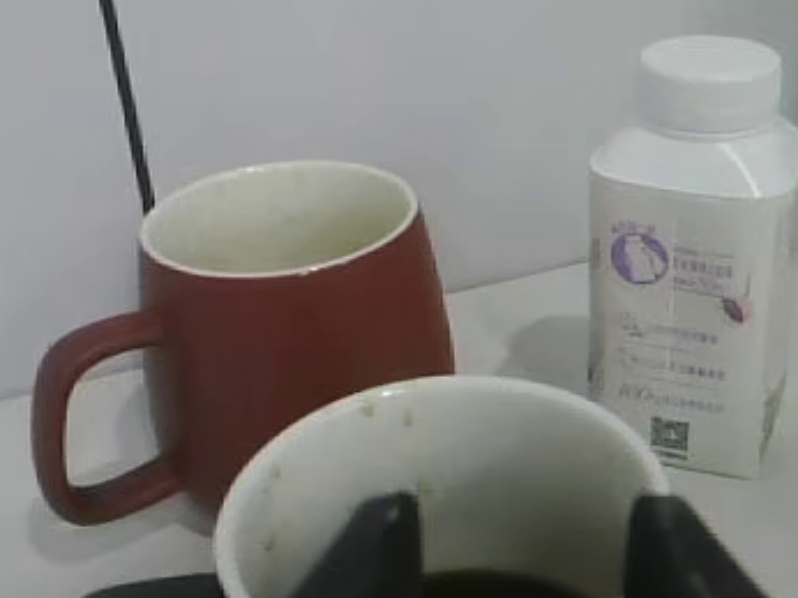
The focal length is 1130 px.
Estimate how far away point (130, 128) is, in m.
0.381
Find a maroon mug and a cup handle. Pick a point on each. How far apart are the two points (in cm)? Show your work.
Maroon mug: at (291, 289), depth ≈ 29.0 cm
Cup handle: at (102, 502), depth ≈ 30.9 cm
Difference across the image ≈ 7.9 cm
Depth difference = 30.9 - 29.0 = 1.9 cm
Total distance = √(difference across the image² + depth difference²) = √(7.9² + 1.9²) = 8.1 cm
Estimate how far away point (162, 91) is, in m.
0.380
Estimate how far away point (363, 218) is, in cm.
34.8
